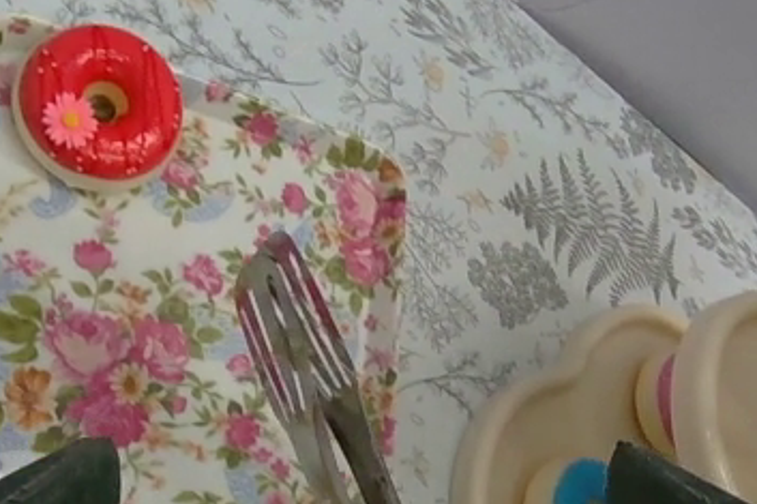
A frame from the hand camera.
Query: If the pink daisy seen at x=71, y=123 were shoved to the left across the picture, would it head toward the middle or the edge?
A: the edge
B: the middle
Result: A: the edge
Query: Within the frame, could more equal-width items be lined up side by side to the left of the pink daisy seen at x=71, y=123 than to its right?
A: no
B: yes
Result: A: no
